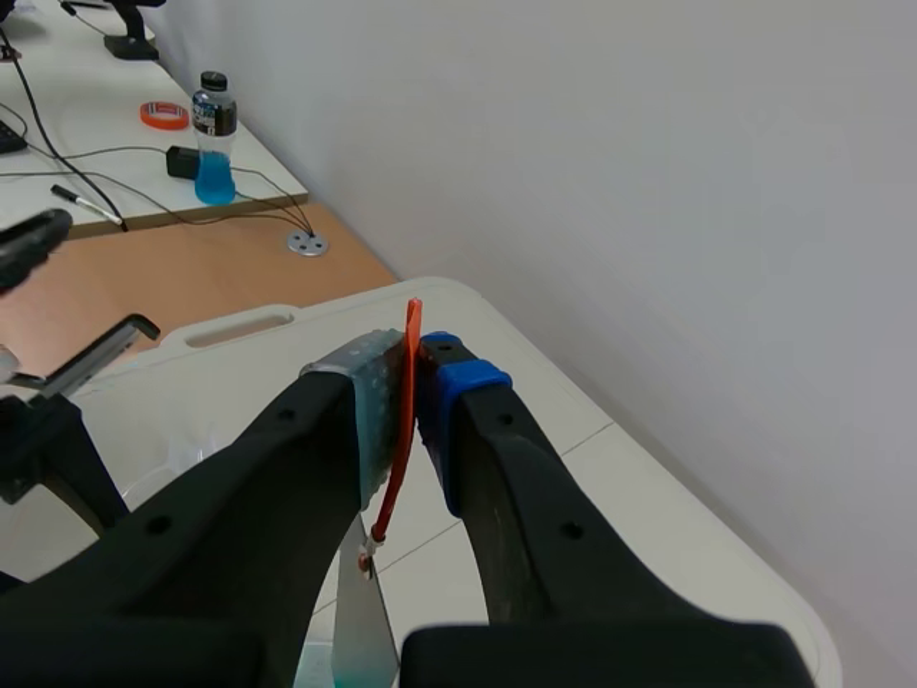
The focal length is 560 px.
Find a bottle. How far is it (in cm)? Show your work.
Pixel: (211, 103)
Edge pixels: (214, 72), (214, 204)
Span in the image = 204 - 72 = 132 px
Real span ≈ 22.3 cm
Depth = focal length × real span / span in the image = 560 × 22.3 / 132 = 94.6 cm
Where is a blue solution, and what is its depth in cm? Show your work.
Pixel: (215, 187)
Edge pixels: (215, 152), (215, 204)
Span in the image = 204 - 152 = 52 px
Real span ≈ 8.9 cm
Depth = focal length × real span / span in the image = 560 × 8.9 / 52 = 95.8 cm
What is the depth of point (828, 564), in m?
0.61
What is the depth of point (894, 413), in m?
0.52
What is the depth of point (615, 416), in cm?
76.0
